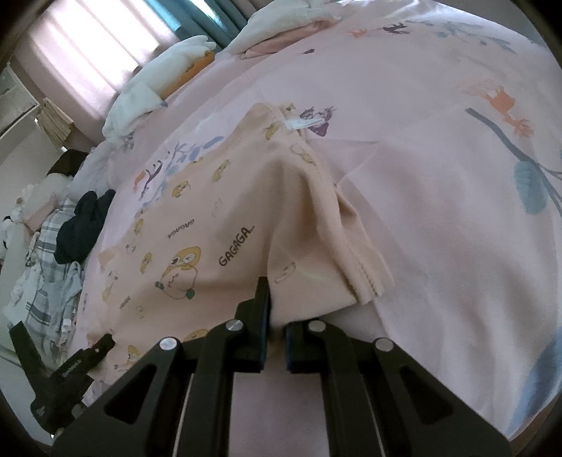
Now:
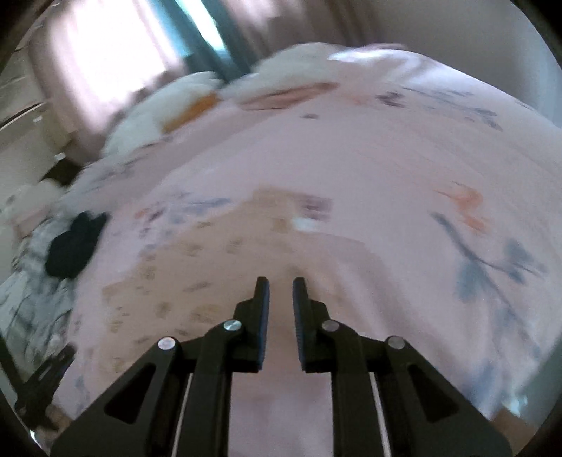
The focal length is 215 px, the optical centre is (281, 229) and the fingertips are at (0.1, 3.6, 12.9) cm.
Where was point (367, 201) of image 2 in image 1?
[382, 104]
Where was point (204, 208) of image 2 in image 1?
[199, 151]
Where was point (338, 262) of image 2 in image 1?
[350, 167]
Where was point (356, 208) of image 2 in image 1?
[369, 112]
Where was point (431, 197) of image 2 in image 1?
[461, 98]
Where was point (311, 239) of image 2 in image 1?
[312, 144]
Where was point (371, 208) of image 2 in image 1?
[387, 109]
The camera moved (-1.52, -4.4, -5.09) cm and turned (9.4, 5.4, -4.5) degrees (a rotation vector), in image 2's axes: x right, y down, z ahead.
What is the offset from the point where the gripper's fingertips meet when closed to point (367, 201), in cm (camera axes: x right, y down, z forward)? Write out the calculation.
Match in image 1: (382, 104)
Lens distortion: too large to triangulate
Depth by eye ≈ 21.7 cm
Right of the camera ≈ 9.2 cm
Down from the camera ≈ -3.0 cm
From the fingertips = (right, down, depth) - fingertips = (9.2, -3.0, 21.7) - (0.1, 3.6, 12.9) = (9.1, -6.6, 8.8) cm
Between the fingers? no
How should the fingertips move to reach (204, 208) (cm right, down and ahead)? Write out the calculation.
Match in image 1: (199, 151)
Lens distortion: too large to triangulate
Depth by eye ≈ 34.2 cm
Right of the camera ≈ -12.8 cm
Down from the camera ≈ -3.5 cm
From the fingertips = (right, down, depth) - fingertips = (-12.8, -3.5, 34.2) - (0.1, 3.6, 12.9) = (-12.9, -7.1, 21.3) cm
Between the fingers? no
